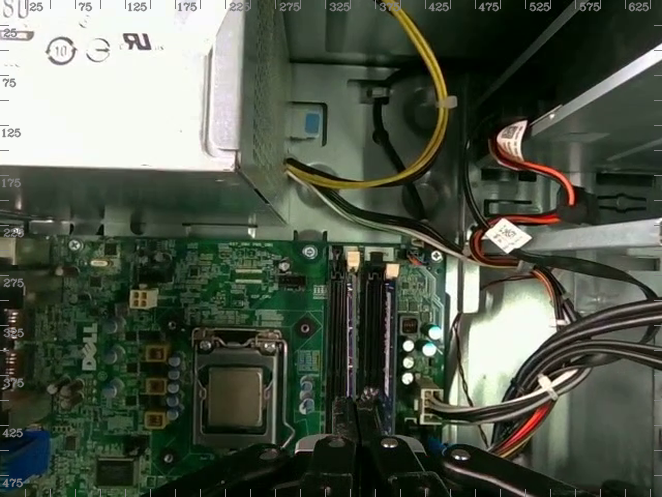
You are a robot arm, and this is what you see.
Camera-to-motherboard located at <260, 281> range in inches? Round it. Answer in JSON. {"result_in": 9}
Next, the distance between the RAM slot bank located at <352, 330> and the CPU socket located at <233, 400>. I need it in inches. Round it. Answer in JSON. {"result_in": 3}
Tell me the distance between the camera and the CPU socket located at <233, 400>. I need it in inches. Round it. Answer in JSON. {"result_in": 9}
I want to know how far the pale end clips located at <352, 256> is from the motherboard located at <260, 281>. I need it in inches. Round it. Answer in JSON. {"result_in": 2}
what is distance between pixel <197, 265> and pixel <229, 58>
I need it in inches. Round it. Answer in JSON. {"result_in": 6}
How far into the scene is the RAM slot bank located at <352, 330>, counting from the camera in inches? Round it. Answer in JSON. {"result_in": 9}
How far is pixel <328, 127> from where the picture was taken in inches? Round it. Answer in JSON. {"result_in": 10}
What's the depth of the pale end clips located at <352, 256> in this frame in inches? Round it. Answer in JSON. {"result_in": 9}
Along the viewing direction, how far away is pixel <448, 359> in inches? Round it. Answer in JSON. {"result_in": 10}
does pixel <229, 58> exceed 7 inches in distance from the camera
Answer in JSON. {"result": false}
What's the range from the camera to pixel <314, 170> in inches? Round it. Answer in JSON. {"result_in": 9}
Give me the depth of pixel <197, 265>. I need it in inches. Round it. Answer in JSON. {"result_in": 9}
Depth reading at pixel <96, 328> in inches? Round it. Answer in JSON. {"result_in": 9}
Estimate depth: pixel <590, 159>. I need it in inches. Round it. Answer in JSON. {"result_in": 9}
